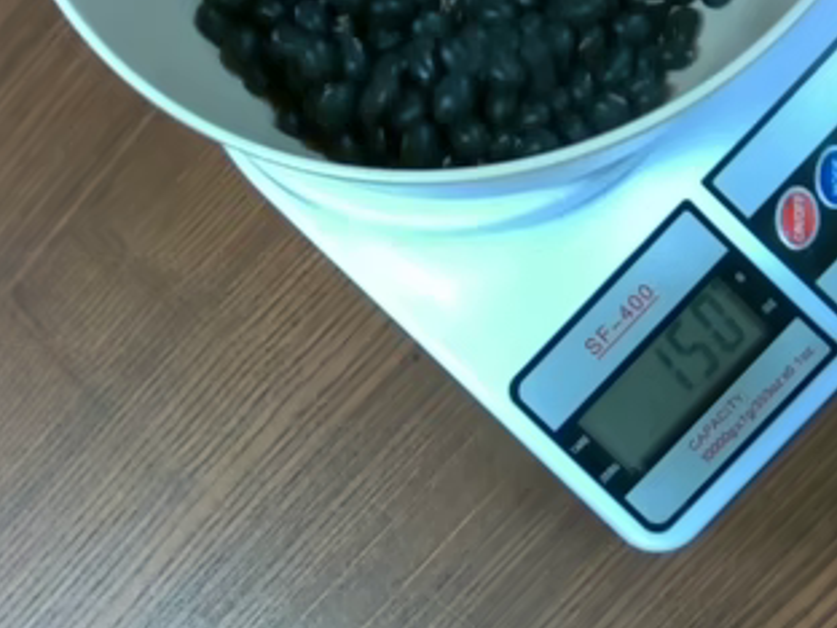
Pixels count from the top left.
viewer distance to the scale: 8.8 inches
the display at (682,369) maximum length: 2.0 inches
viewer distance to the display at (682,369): 8.8 inches
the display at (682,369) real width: 0.9 inches
